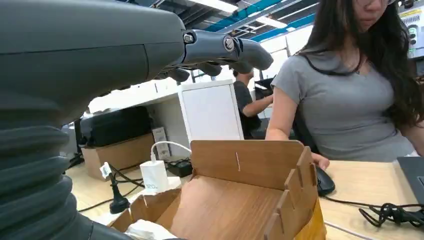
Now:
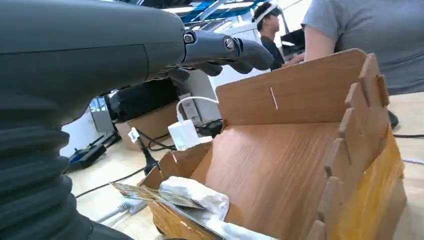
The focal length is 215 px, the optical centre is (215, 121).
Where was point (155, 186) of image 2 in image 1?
[123, 228]
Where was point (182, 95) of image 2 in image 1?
[156, 129]
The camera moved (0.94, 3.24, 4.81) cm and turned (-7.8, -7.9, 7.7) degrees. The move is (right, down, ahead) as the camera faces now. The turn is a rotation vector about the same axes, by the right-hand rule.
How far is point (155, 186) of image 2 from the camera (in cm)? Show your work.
Match in image 1: (123, 228)
Lens distortion: small
Corrected for the turn = (123, 228) rotated by (7.8, 7.9, -7.7) degrees = (172, 198)
Shift in x = 172 − 155 = 17 px
Pixels from centre = 172 − 215 = -43 px
Depth = (focal length × move right − pixels from centre × move ahead) ÷ shift = (215 × 0.94 − (-43) × 4.81) ÷ 17 = (202.1 − (-206.83)) ÷ 17 = 408.93 ÷ 17 = 24.1 cm
